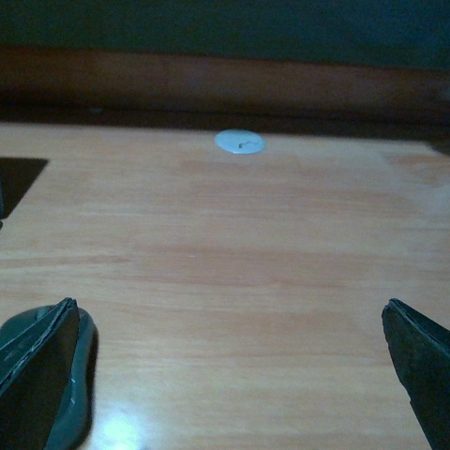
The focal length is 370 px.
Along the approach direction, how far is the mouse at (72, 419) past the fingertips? Roughly 4.3cm
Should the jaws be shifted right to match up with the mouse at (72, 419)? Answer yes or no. No
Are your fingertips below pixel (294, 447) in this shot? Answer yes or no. No
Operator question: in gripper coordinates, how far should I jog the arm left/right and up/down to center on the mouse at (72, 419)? Left: 7.4cm / down: 11.5cm
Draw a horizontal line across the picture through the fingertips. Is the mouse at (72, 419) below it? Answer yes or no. Yes
